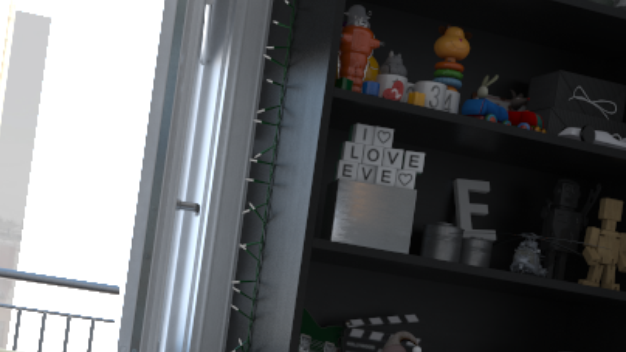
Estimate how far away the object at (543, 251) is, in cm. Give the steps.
Endpoints: (460, 244), (625, 268)
True size ≈ 38.5 cm
Size in pixels = √((625 - 460)² + (268 - 244)²) = 167 px
Focal length ≈ 1370 px
Depth = focal length × true size / size in pixels = 1370 × 38.5 / 167 = 315.8 cm
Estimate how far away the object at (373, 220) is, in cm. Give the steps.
Endpoints: (335, 209), (413, 221)
True size ≈ 16.9 cm
Size in pixels = √((413 - 335)² + (221 - 209)²) = 79 px
Depth = focal length × true size / size in pixels = 1370 × 16.9 / 79 = 293.1 cm
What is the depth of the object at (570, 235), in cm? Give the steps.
Endpoints: (578, 182), (549, 277)
True size ≈ 23.2 cm
Size in pixels = √((578 - 549)² + (277 - 182)²) = 99 px
Depth = focal length × true size / size in pixels = 1370 × 23.2 / 99 = 321.1 cm
